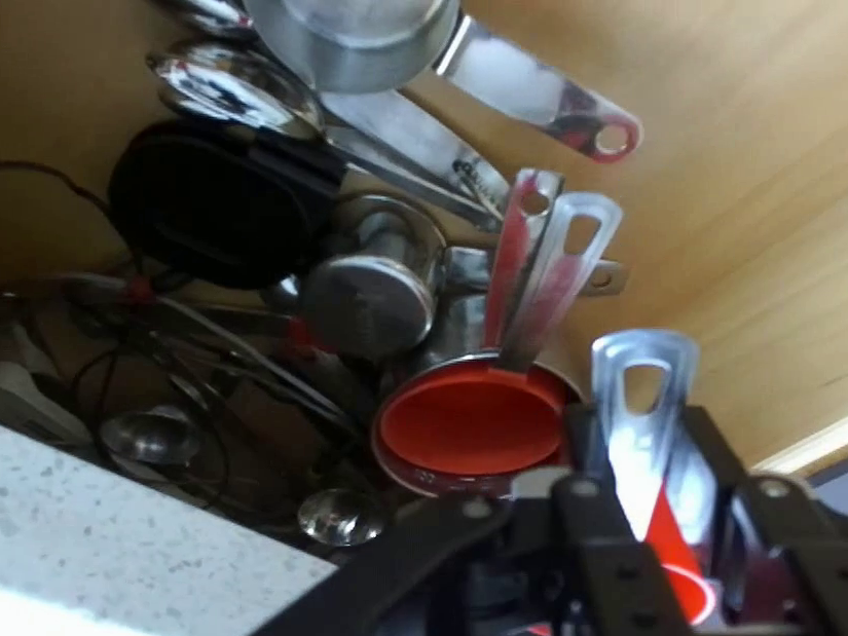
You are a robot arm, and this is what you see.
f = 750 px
How wide is the shiny silver handle at (485, 65), so I know how far to open the claw, in cm?
1.6
What's the real length of the shiny silver handle at (485, 65), longest dimension, in cm?
6.0
